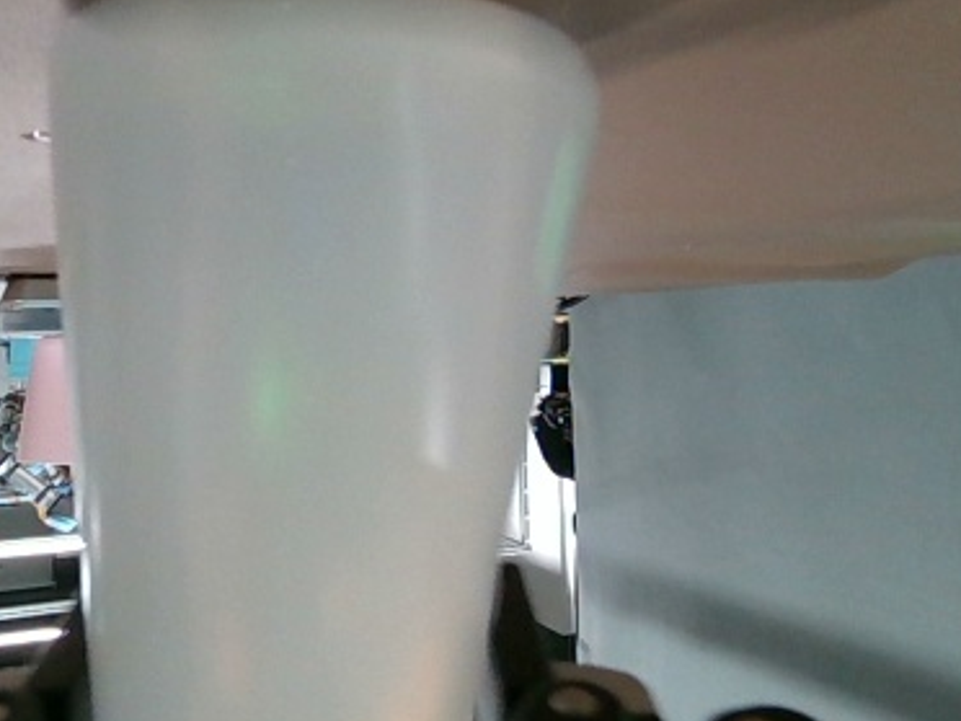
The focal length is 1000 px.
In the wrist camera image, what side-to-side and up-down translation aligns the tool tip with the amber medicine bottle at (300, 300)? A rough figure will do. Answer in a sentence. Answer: I can't tell, because I don't see any amber medicine bottle.
Point to a bottle. Answer: (321, 396)
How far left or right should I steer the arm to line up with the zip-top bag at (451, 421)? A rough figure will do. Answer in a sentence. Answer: I can't see the zip-top bag here.
